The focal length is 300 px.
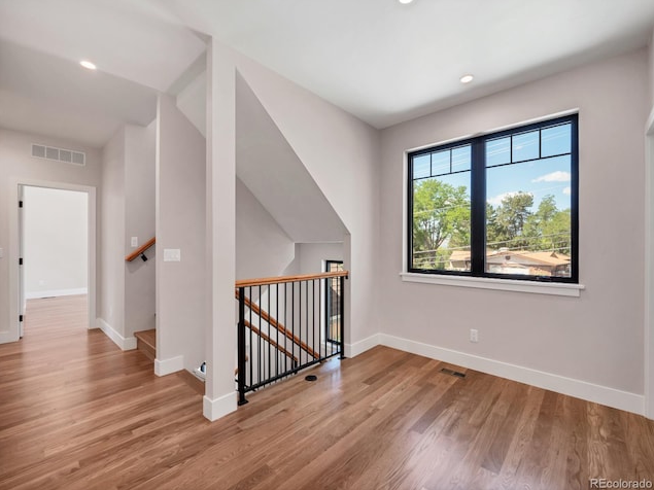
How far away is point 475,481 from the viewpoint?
159cm

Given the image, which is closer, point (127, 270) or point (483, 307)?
point (483, 307)

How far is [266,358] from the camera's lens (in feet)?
14.4

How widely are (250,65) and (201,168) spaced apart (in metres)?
1.27

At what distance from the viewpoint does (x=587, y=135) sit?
2.41 metres

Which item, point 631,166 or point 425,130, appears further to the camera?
point 425,130

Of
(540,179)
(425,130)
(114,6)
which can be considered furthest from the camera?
(425,130)

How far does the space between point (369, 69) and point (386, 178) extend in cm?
145

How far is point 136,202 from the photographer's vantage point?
3749 mm

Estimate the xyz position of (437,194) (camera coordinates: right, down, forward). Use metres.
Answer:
(1.26, -0.59, 3.40)

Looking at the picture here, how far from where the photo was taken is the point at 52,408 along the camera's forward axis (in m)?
2.25

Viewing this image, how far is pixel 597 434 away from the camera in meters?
1.97

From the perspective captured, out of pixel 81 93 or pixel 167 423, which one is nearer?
pixel 167 423

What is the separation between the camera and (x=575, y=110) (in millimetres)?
2476

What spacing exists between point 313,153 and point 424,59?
1.23 meters

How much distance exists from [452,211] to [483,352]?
1490 millimetres

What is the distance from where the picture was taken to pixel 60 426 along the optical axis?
6.65ft

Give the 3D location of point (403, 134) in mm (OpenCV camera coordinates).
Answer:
(918, -1337, 3577)

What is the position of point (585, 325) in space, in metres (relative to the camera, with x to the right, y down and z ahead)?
(2.12, 0.66, 2.43)

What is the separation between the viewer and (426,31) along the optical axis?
6.77 feet

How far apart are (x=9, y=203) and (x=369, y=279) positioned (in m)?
4.69

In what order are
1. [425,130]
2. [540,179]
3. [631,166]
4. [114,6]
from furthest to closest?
[425,130] > [540,179] > [631,166] > [114,6]

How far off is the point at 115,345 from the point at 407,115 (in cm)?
450
